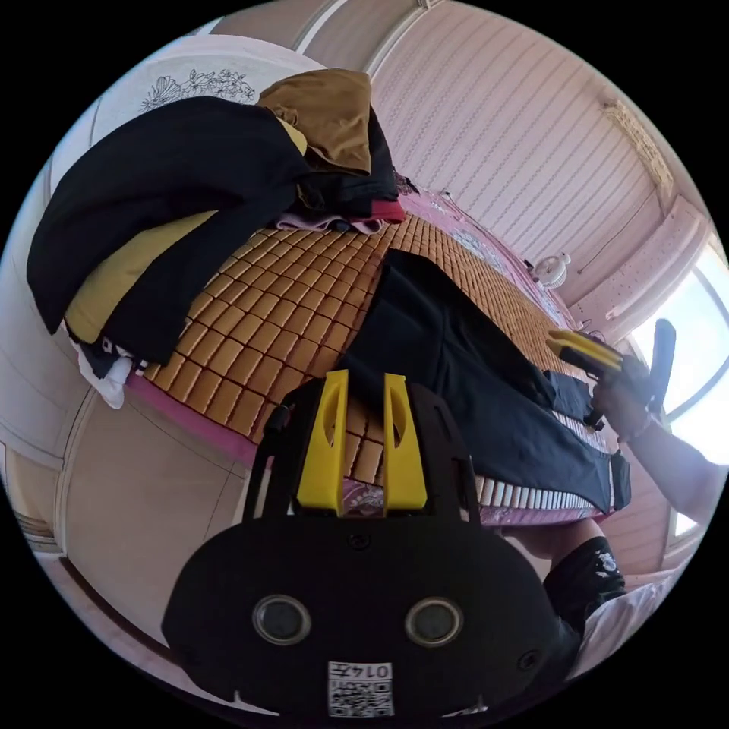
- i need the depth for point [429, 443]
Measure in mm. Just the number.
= 78
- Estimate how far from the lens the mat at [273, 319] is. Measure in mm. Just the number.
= 220
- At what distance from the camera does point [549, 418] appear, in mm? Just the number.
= 303
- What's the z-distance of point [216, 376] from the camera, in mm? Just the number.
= 170
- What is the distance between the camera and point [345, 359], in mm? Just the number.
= 220
